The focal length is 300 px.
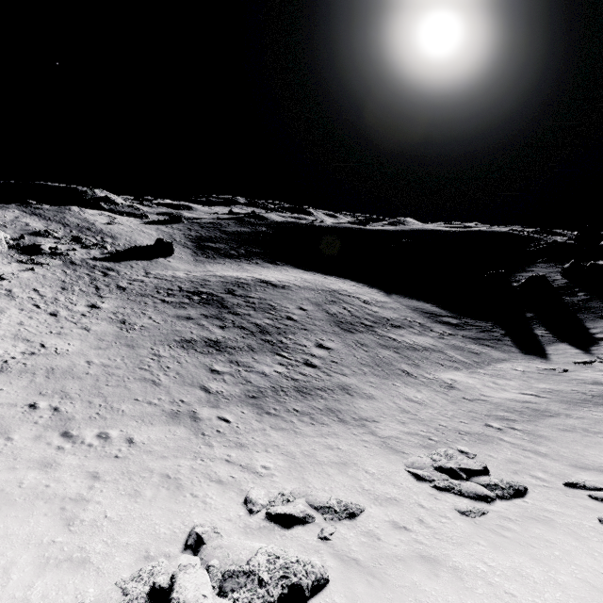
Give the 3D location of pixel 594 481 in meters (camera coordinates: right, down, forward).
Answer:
(10.12, 6.24, 10.43)

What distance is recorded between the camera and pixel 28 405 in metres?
12.7

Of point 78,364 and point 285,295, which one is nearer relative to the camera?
point 78,364

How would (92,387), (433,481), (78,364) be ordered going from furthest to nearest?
1. (78,364)
2. (92,387)
3. (433,481)

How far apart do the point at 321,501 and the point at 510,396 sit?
14846mm

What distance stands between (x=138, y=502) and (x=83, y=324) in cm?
1805

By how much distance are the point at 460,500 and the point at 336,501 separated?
4025 mm

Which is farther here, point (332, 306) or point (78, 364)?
point (332, 306)

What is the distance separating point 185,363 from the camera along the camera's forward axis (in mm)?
18656

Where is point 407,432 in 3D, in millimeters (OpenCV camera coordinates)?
(4911, 6090, 13969)

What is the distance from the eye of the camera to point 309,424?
14305 mm

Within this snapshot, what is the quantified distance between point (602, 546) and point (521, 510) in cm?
188

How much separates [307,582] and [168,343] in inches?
698

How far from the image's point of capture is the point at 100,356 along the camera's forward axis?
59.0 feet

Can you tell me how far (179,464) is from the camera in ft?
34.1

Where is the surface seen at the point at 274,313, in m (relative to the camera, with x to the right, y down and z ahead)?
(-2.55, 1.12, 28.59)

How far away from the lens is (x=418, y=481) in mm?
10461

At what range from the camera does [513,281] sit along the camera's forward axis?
1564 inches

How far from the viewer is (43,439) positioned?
10.9 meters

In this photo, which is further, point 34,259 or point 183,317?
point 34,259

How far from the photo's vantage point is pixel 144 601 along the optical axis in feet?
18.5

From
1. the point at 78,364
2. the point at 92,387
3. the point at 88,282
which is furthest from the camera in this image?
the point at 88,282

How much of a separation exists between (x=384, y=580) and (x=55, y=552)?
7.17m
